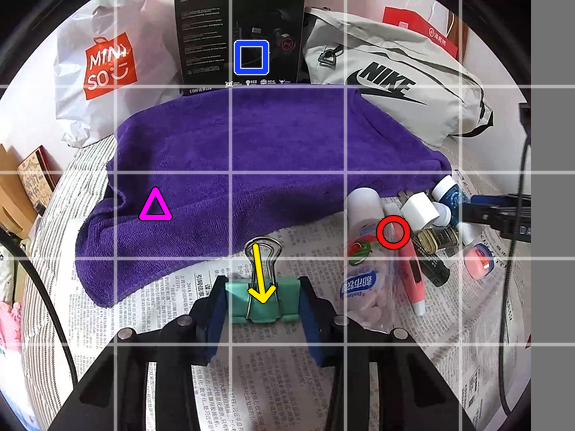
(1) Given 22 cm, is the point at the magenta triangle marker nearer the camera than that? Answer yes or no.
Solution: yes
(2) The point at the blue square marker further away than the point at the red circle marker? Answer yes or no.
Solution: yes
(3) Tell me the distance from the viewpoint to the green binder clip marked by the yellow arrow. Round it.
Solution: approximately 11 cm
